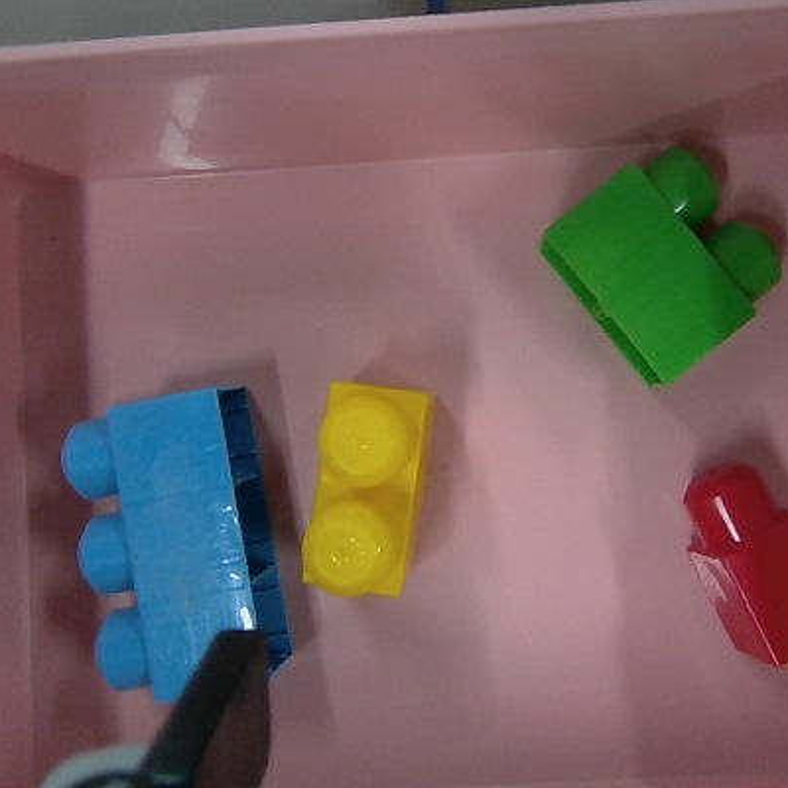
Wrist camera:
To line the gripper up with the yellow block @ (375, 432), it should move 4.1 centimetres left and 1.0 centimetres up.
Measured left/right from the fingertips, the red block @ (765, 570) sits 7.8 centimetres right.
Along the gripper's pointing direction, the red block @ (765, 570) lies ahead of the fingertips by 12.0 centimetres.
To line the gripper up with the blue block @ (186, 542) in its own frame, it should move 10.3 centimetres left and 2.9 centimetres down.
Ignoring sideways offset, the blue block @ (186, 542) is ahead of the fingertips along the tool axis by 12.8 centimetres.
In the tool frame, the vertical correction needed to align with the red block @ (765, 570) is 3.4 centimetres down.
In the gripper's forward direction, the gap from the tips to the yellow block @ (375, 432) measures 11.4 centimetres.
